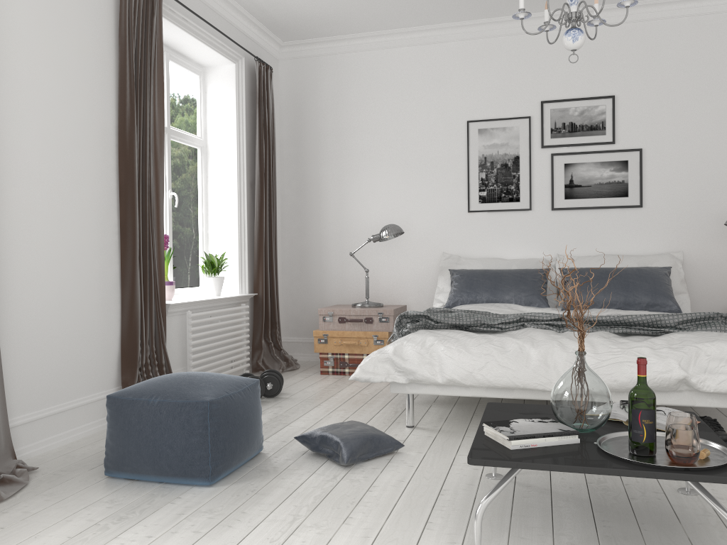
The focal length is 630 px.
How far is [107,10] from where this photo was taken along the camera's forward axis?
3.66 m

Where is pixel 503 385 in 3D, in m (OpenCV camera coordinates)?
(0.71, 0.58, 3.22)

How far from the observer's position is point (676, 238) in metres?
5.15

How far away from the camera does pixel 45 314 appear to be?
319 cm

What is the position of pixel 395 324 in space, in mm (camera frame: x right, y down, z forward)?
(196, 317, 3826)

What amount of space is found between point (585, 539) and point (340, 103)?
15.2 feet

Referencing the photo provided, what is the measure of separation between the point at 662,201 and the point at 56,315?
179 inches

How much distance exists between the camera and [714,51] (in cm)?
505

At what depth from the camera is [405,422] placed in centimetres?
365

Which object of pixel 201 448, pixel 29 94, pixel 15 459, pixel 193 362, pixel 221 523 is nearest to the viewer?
pixel 221 523

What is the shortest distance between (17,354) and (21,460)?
1.64 feet

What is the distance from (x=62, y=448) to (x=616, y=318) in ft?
9.99

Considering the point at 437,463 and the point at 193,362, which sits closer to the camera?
the point at 437,463

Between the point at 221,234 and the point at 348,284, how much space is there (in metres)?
1.28

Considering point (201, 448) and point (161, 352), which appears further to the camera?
point (161, 352)

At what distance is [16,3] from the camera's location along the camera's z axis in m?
3.02

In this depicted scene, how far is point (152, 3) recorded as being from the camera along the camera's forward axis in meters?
3.93

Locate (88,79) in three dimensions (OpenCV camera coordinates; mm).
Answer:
(-1530, -1072, 3502)

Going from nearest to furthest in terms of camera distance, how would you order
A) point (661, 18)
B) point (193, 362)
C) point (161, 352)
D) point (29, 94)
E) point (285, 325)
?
point (29, 94)
point (161, 352)
point (193, 362)
point (661, 18)
point (285, 325)

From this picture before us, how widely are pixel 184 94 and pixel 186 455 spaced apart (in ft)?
11.2

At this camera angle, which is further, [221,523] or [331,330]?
[331,330]

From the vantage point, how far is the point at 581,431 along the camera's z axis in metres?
2.21

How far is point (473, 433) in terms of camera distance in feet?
11.1
